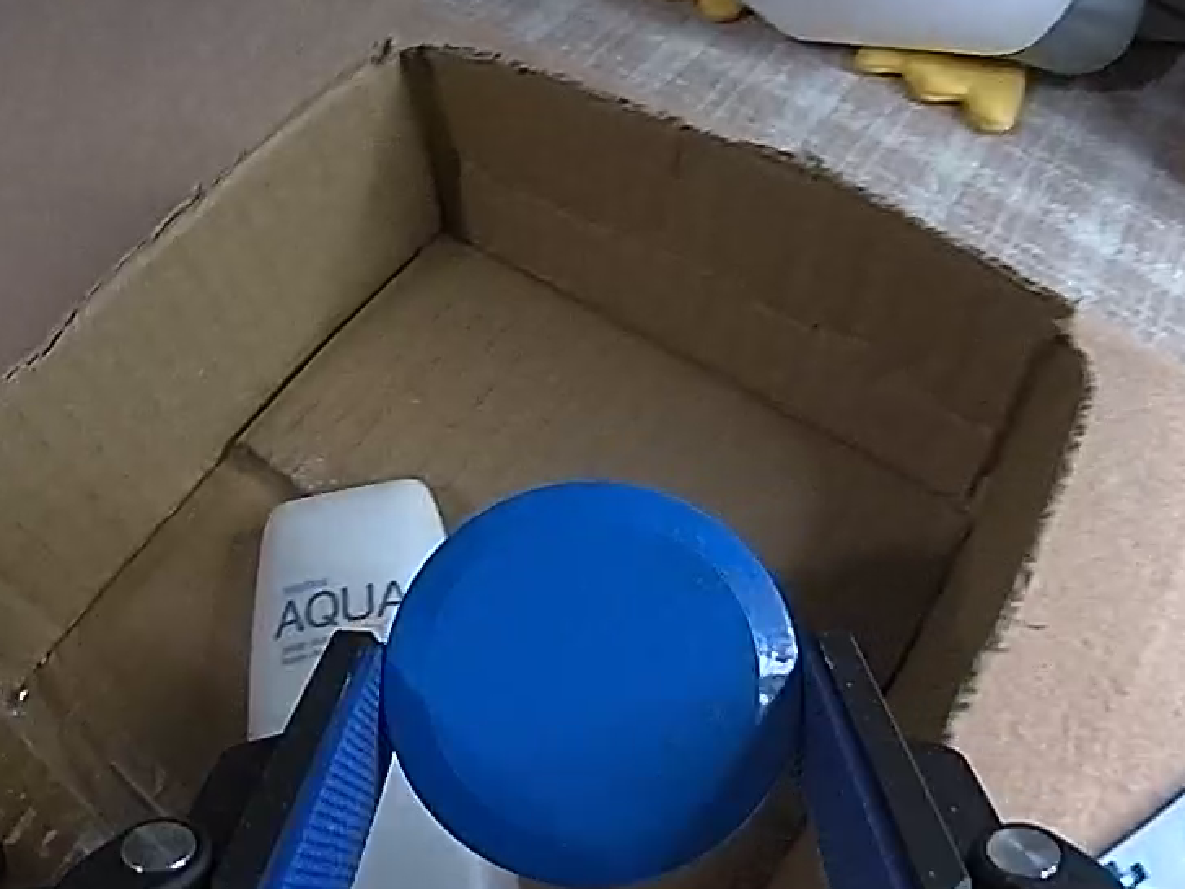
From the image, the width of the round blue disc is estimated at 4.4 cm.
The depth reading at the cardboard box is 25.0 cm.
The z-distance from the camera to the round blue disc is 10.4 cm.
